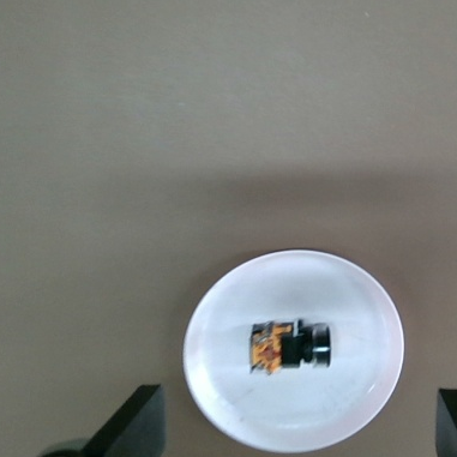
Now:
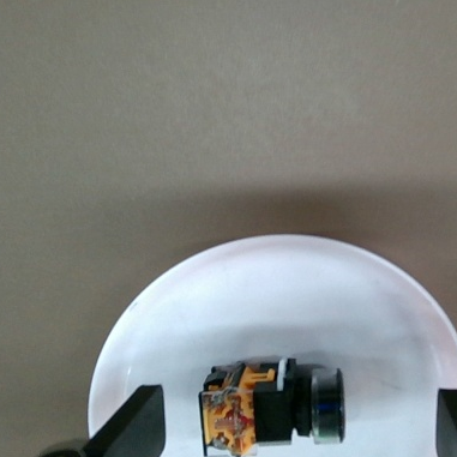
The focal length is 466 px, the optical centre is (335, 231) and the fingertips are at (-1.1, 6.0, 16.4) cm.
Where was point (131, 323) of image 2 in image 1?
[210, 297]
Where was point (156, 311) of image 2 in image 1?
[222, 291]
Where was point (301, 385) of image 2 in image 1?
[306, 335]
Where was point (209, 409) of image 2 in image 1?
[255, 346]
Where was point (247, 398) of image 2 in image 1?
[276, 341]
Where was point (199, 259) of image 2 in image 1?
[249, 263]
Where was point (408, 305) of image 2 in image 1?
[369, 292]
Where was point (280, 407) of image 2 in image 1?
[295, 346]
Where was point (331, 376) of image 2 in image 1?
[323, 330]
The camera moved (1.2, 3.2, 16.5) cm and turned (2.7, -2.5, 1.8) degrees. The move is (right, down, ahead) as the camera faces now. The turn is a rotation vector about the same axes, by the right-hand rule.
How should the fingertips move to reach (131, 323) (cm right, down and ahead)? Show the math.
Match in image 1: (210, 297)
Lens distortion: small
Corrected for the turn = (210, 297) rotated by (-2.7, 2.5, -1.8) degrees = (233, 322)
Parallax in x = 233 - 131 = 102 px
Pixels from centre = 233 - 335 = -102 px
Depth = (focal length · move right - pixels from centre · move ahead) / parallax = (466 · 1.2 - (-102) · 16.5) / 102 = (559.2 - (-1683)) / 102 = 2242.2 / 102 = 22.0 cm
Right of the camera = (x - centre x) · depth / focal length = (131 - 335) · 22.0 / 466 = -9.6 cm
Down from the camera = (y - centre y) · depth / focal length = (323 - 231) · 22.0 / 466 = 4.3 cm
From the fingertips = (right, down, depth) - fingertips = (-9.6, 4.3, 22.0) - (-1.1, 6.0, 16.4) = (-8.5, -1.7, 5.6) cm
Between the fingers? no
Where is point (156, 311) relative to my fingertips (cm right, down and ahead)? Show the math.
Match in image 1: (222, 291)
Lens distortion: small
Corrected for the turn = (222, 291) rotated by (-2.7, 2.5, -1.8) degrees = (245, 316)
Parallax in x = 245 - 156 = 89 px
Pixels from centre = 245 - 335 = -90 px
Depth = (focal length · move right - pixels from centre · move ahead) / parallax = (466 · 1.2 - (-90) · 16.5) / 89 = (559.2 - (-1485)) / 89 = 2044.2 / 89 = 23.0 cm
Right of the camera = (x - centre x) · depth / focal length = (156 - 335) · 23.0 / 466 = -8.8 cm
Down from the camera = (y - centre y) · depth / focal length = (311 - 231) · 23.0 / 466 = 3.9 cm
From the fingertips = (right, down, depth) - fingertips = (-8.8, 3.9, 23.0) - (-1.1, 6.0, 16.4) = (-7.7, -2.1, 6.6) cm
Between the fingers? no
